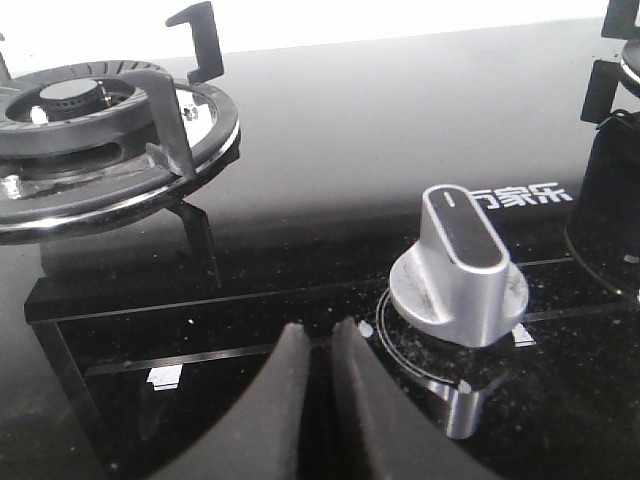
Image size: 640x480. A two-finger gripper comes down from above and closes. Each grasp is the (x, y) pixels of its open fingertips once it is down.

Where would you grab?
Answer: [[355, 287], [565, 313]]

